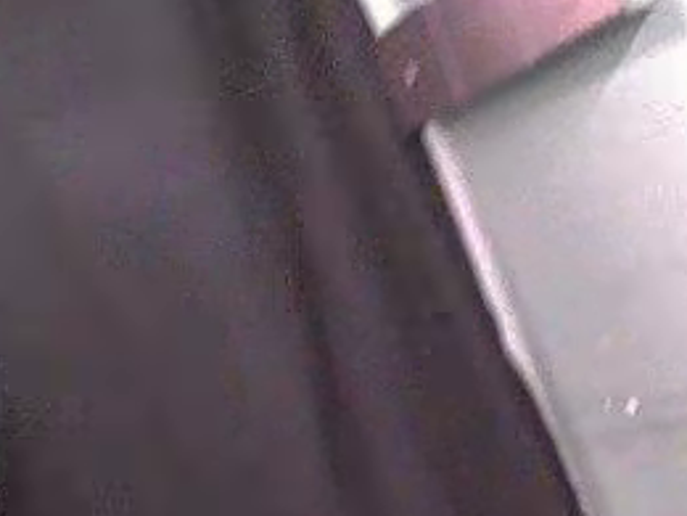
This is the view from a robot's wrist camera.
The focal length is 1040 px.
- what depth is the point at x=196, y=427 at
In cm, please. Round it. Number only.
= 92
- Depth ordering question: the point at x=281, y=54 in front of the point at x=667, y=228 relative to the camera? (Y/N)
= N.
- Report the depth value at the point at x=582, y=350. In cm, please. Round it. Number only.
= 92
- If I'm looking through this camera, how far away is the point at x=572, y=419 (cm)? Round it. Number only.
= 96
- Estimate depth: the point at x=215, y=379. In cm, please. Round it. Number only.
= 93
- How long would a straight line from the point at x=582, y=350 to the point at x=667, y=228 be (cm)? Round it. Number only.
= 16
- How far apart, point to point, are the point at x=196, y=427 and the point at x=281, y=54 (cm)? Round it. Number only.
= 34
